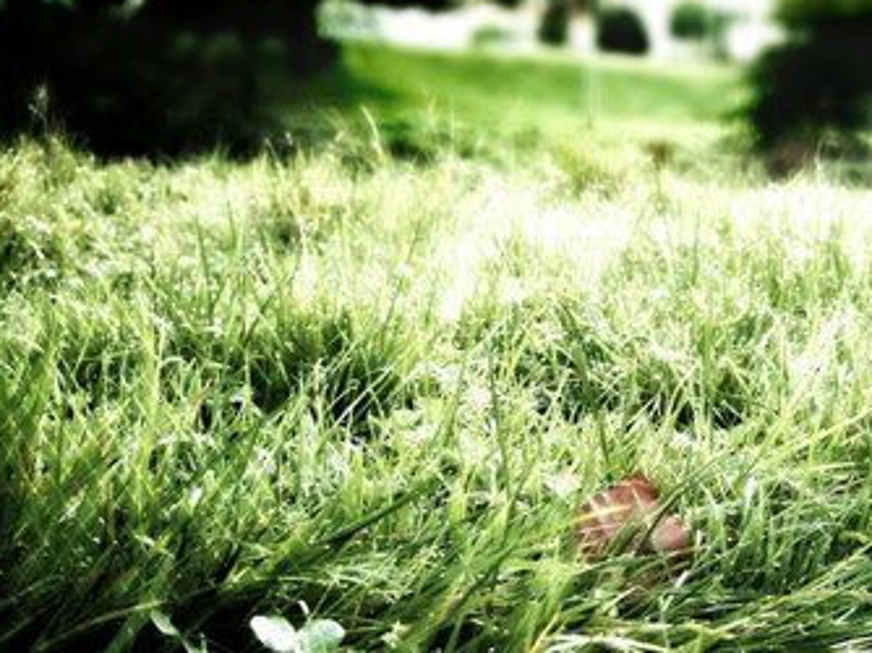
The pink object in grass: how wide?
The width across the pink object in grass works out to 0.050 m.
